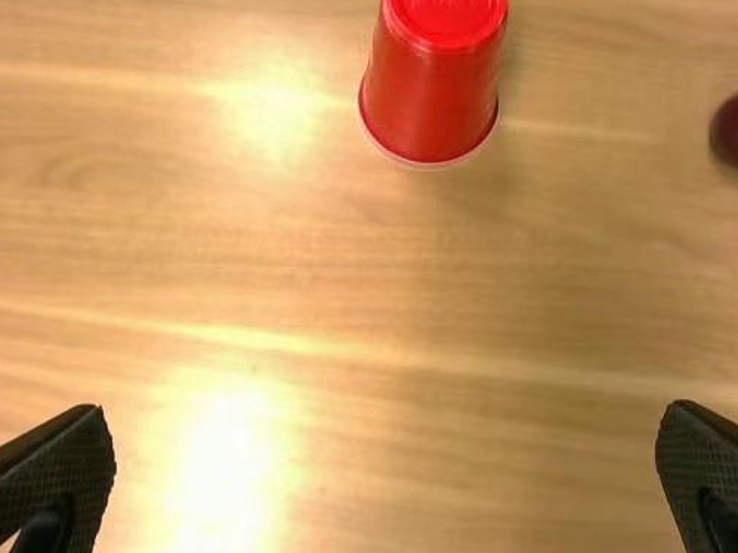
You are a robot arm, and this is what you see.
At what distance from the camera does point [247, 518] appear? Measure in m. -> 0.344 m
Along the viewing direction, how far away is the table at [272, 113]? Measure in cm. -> 38.6 cm
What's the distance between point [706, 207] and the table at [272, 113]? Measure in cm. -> 29.5 cm
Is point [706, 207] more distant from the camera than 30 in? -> no
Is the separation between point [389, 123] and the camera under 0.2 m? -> no
